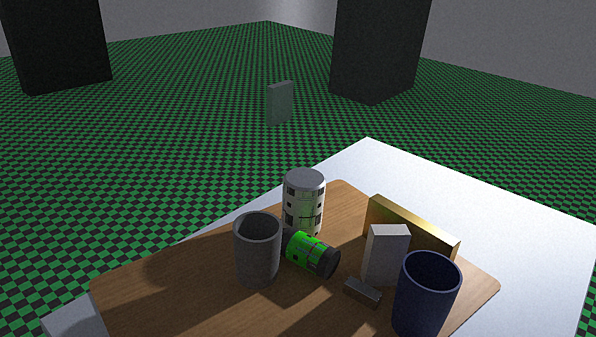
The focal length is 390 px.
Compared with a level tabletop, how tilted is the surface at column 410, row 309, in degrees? 88 degrees
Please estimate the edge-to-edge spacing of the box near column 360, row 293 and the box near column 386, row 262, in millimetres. 11mm
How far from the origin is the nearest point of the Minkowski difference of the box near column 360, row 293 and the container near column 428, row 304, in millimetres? 21mm
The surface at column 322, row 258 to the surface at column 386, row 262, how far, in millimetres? 94mm
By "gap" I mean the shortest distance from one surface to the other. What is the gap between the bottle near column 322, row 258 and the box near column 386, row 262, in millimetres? 35mm
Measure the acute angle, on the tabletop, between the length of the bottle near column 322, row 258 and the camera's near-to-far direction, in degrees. 56 degrees
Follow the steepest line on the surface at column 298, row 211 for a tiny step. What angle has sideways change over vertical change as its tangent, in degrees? 0 degrees
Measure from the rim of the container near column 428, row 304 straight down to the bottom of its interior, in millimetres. 103mm
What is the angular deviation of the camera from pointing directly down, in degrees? 59 degrees
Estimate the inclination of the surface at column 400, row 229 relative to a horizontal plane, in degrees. 0 degrees
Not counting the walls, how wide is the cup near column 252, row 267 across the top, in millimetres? 63mm
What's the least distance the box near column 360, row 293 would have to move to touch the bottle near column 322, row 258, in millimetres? 30mm
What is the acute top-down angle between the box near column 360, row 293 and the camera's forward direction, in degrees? 56 degrees
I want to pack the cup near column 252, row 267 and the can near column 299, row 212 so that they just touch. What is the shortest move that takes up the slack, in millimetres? 64mm
